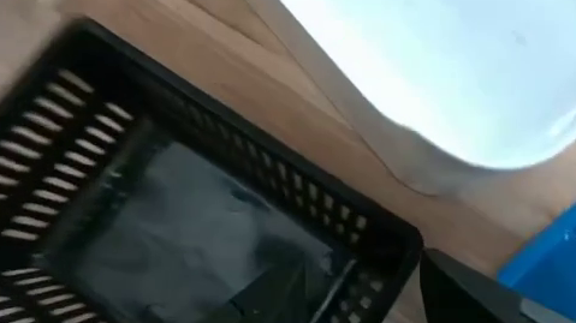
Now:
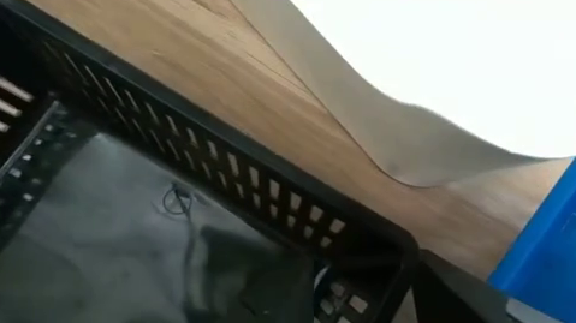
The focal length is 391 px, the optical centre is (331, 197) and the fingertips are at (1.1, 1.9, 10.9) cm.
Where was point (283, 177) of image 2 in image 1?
[317, 181]
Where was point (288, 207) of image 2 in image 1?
[323, 206]
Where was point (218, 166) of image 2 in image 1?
[270, 172]
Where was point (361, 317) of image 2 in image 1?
[377, 295]
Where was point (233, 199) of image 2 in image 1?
[282, 200]
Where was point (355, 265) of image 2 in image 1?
[375, 255]
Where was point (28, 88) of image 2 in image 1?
[130, 110]
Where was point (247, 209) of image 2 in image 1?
[292, 208]
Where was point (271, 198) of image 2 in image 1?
[310, 200]
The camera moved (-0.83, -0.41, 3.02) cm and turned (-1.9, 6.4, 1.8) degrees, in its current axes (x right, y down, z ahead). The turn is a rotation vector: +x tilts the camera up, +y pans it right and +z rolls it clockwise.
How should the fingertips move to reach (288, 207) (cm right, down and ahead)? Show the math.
In image 1: (323, 206)
Lens distortion: small
Corrected for the turn = (323, 206) rotated by (1.9, -6.4, -1.8) degrees = (279, 194)
Disparity in y = 194 - 207 = -13 px
Pixels from centre = 194 - 197 = -3 px
Depth = (focal length * move down - pixels from centre * move ahead) / disparity = (391 * (-0.41) - (-3) * 3.02) / (-13) = (-160.31 - (-9.06)) / (-13) = -151.25 / (-13) = 11.6 cm
Right of the camera = (x - centre x) * depth / focal length = (288 - 331) * 11.6 / 391 = -1.3 cm
Down from the camera = (y - centre y) * depth / focal length = (207 - 197) * 11.6 / 391 = 0.3 cm
Offset = (right, down, depth) - fingertips = (-1.3, 0.3, 11.6) - (1.1, 1.9, 10.9) = (-2.4, -1.6, 0.7) cm
Between the fingers? maybe
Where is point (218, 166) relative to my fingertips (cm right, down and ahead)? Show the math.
In image 1: (270, 172)
Lens distortion: small
Corrected for the turn = (270, 172) rotated by (1.9, -6.4, -1.8) degrees = (223, 161)
Disparity in x = 223 - 218 = 5 px, too small to triangulate
Estimated depth: about 11.8 cm
Right of the camera = (x - centre x) * depth / focal length = (218 - 331) * 11.8 / 391 = -3.4 cm
Down from the camera = (y - centre y) * depth / focal length = (166 - 197) * 11.8 / 391 = -0.9 cm
Offset = (right, down, depth) - fingertips = (-3.4, -0.9, 11.8) - (1.1, 1.9, 10.9) = (-4.5, -2.8, 0.9) cm
Between the fingers? no
